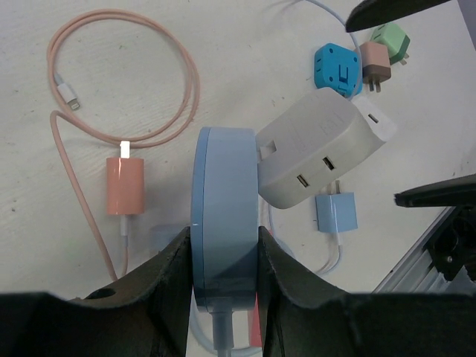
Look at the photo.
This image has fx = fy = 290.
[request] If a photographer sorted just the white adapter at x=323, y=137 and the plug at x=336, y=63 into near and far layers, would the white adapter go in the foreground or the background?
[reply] The foreground
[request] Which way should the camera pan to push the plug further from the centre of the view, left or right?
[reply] Left
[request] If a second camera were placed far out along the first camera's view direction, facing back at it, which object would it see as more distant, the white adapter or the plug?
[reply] The white adapter
